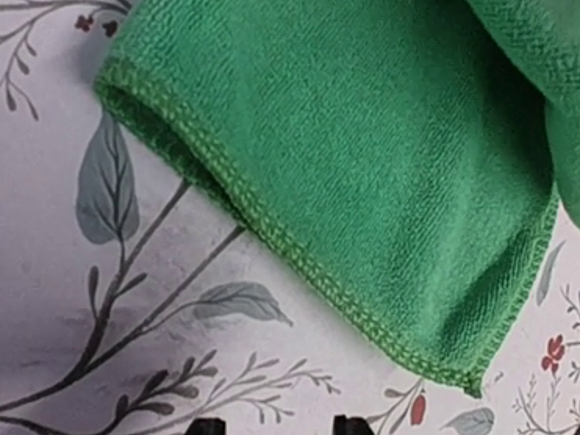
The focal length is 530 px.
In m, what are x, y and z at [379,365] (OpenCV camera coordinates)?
(0.026, 0.044, 0.153)

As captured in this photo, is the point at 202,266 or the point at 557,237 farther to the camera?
the point at 557,237

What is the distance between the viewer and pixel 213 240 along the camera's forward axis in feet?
0.41

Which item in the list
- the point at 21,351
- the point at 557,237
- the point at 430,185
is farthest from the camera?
the point at 557,237

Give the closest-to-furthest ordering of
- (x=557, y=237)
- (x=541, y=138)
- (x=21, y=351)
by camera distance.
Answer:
(x=21, y=351)
(x=541, y=138)
(x=557, y=237)

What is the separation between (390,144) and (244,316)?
0.197ft

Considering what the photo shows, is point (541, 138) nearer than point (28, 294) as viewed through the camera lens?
No

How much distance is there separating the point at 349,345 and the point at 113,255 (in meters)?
0.07

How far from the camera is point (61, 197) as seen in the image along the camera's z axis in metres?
0.10

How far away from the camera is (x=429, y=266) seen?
0.15 m

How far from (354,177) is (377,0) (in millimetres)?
51

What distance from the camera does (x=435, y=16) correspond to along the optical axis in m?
0.15

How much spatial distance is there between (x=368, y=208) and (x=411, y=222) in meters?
0.01

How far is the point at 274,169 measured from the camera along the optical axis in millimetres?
122

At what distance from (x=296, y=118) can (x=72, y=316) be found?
69 mm

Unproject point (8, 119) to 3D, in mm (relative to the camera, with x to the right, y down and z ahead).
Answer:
(-58, -19, 98)

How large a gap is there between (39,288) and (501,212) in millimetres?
144

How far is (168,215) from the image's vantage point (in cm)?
11.8

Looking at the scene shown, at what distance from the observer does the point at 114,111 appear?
4.25 inches

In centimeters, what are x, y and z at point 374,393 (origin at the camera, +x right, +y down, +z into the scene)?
(2.5, 5.3, 15.2)

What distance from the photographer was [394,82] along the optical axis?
0.14 m

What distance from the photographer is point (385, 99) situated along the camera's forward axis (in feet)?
0.47

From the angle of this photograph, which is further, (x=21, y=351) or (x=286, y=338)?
(x=286, y=338)
